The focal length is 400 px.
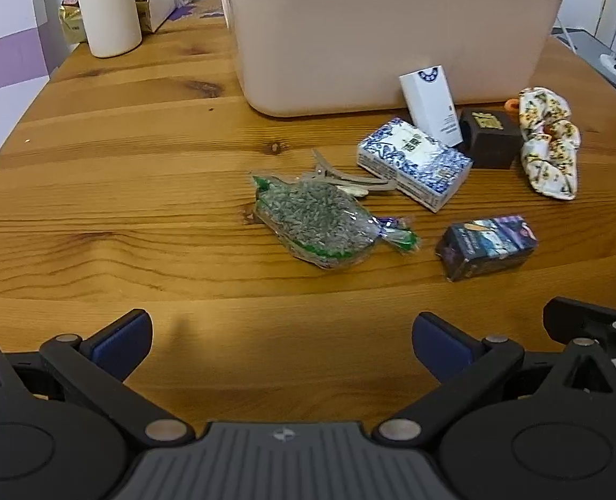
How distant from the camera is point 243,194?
24.5 cm

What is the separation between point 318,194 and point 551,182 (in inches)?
7.11

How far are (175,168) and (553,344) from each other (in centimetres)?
26.3

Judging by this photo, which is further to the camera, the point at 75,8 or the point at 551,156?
the point at 75,8

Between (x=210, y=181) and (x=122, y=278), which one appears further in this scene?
(x=210, y=181)

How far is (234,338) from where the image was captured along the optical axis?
0.611 ft

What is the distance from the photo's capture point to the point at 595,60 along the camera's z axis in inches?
21.82

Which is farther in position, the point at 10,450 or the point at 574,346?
the point at 574,346

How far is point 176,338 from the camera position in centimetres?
18.4

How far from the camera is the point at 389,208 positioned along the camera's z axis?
242 mm

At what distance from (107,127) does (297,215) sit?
0.206 meters

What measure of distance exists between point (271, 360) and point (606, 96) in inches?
20.70

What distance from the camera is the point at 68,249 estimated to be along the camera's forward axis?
8.34 inches

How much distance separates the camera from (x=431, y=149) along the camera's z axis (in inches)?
9.68

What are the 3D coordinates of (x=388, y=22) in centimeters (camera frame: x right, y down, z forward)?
(5.6, -14.9, 22.9)

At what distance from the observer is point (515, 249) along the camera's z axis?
0.197 meters

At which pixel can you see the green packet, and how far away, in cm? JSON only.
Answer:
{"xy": [318, 217], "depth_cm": 20.0}

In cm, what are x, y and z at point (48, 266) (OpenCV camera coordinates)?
(-15.6, 1.3, 20.4)
